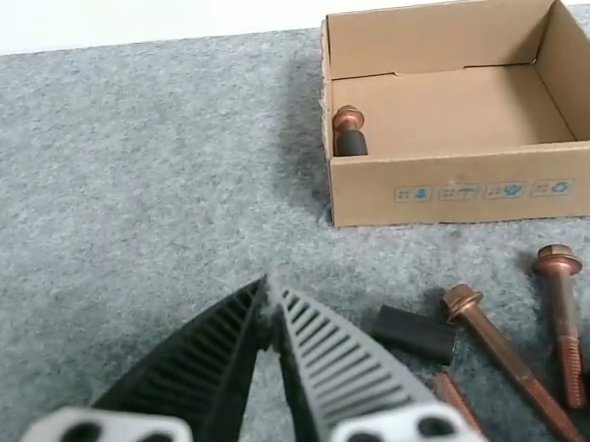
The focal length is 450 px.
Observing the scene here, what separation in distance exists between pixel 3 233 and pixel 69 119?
0.114 m

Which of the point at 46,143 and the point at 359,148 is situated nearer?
the point at 359,148

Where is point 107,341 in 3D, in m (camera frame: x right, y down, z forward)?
(-0.091, 0.059, 0.219)

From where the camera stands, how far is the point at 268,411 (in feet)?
0.625

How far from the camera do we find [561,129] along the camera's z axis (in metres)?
0.284

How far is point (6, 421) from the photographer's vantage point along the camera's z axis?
0.198 metres

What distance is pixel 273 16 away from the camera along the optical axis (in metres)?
0.397

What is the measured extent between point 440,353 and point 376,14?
0.225 metres

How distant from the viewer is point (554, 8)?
0.294 m

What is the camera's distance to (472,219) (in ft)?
0.790

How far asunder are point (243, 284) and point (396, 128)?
15.0 cm

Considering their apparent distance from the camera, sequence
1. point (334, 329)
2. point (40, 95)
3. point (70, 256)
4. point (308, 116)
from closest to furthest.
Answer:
point (334, 329) < point (70, 256) < point (308, 116) < point (40, 95)

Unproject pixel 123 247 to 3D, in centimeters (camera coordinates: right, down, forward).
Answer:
(-9.8, 1.5, 25.6)

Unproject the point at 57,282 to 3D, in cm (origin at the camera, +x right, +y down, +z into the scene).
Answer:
(-12.9, 3.4, 24.4)

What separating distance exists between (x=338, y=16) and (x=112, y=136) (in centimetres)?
18.1

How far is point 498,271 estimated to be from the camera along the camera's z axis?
224 mm

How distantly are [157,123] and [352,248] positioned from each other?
182 mm

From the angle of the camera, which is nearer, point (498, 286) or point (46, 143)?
point (498, 286)

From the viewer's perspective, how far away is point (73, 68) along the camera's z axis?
15.62 inches

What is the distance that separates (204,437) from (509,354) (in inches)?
6.06

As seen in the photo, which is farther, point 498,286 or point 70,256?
point 70,256

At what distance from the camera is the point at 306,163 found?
0.287 meters

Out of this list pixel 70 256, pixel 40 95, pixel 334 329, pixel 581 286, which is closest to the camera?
pixel 334 329
